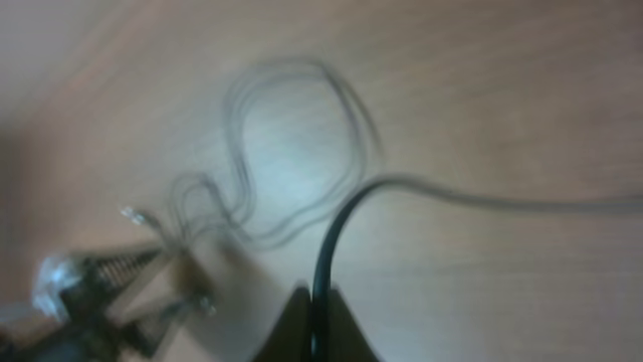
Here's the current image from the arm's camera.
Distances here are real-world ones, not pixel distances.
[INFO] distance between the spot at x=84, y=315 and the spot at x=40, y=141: 19.0 inches.
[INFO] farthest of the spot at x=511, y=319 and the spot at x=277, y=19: The spot at x=277, y=19.
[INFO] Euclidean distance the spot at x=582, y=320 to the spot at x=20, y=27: 29.1 inches.
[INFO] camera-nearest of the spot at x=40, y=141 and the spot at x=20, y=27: The spot at x=20, y=27.
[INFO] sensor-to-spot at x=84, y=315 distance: 11.0 inches.
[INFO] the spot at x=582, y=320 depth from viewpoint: 7.8 inches.
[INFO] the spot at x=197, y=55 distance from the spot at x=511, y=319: 15.2 inches.
